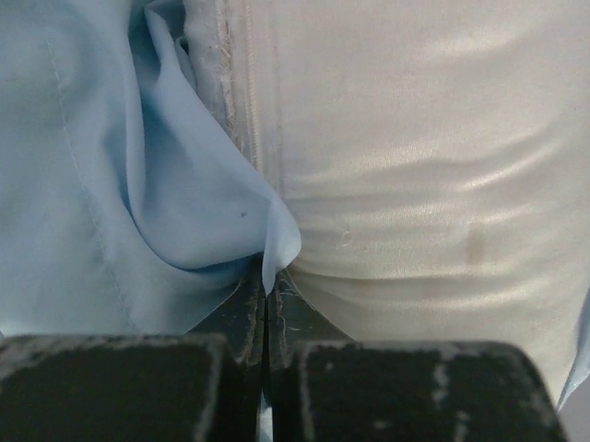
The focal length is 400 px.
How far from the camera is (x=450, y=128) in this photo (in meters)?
0.15

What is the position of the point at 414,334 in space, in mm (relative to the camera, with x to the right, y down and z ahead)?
(48, 46, 162)

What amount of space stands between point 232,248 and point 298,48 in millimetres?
69

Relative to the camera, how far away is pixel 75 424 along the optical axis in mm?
29

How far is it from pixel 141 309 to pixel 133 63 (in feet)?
0.26

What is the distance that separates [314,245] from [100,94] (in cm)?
8.9

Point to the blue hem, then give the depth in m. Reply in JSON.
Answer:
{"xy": [91, 185], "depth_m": 0.130}

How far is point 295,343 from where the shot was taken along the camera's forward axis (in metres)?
0.08

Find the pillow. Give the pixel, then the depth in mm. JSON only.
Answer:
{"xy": [432, 167], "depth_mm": 151}

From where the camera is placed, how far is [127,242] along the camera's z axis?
0.13 m

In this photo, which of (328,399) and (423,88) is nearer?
(328,399)

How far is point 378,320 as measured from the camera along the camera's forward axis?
0.15m

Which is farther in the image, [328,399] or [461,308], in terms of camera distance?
[461,308]

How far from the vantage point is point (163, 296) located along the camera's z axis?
129 mm

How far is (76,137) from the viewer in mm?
130

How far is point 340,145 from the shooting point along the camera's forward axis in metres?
0.14

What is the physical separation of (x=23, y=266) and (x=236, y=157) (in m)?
0.08

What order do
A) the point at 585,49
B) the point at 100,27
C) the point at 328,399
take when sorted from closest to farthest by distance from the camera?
the point at 328,399
the point at 100,27
the point at 585,49

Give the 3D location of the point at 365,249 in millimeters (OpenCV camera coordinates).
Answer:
(26, 10, 147)
